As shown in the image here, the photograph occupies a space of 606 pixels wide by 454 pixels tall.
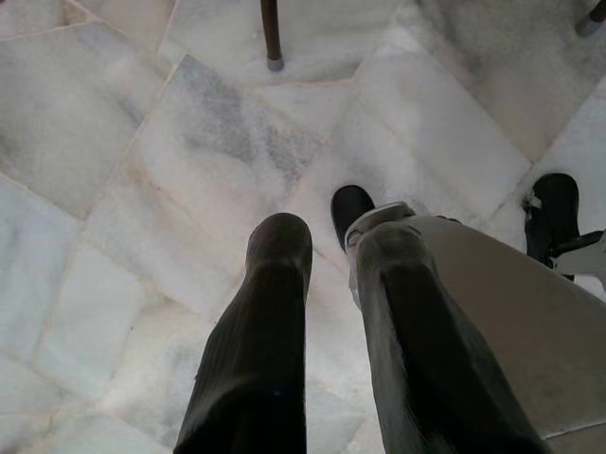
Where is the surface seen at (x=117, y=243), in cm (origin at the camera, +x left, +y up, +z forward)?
(31.1, -3.7, 64.2)

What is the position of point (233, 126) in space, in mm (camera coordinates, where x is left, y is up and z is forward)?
(111, 151, 607)

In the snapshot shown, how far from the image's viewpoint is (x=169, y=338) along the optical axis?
0.655 metres

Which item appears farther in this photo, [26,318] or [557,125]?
[26,318]

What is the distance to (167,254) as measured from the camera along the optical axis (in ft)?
2.094

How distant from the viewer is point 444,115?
587mm

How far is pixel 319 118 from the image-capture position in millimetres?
597

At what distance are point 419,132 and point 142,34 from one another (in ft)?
1.501

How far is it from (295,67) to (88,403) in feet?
2.237

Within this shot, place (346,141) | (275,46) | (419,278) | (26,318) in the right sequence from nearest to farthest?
1. (419,278)
2. (275,46)
3. (346,141)
4. (26,318)

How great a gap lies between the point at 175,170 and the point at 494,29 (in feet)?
1.756

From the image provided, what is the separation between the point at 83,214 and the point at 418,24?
61.3 centimetres

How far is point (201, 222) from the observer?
2.060ft

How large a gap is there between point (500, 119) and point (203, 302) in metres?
0.555

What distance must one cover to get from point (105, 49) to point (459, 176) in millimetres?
590

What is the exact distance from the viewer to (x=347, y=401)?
64.6 centimetres

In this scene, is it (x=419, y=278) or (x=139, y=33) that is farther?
(x=139, y=33)

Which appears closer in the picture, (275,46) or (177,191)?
(275,46)

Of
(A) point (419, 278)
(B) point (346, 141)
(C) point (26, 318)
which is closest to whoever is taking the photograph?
(A) point (419, 278)

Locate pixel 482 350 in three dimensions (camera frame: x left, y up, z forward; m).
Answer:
(-0.029, -0.021, 0.062)

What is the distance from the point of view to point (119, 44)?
0.603m

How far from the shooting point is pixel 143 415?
0.677 meters

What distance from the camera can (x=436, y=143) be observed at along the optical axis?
592mm
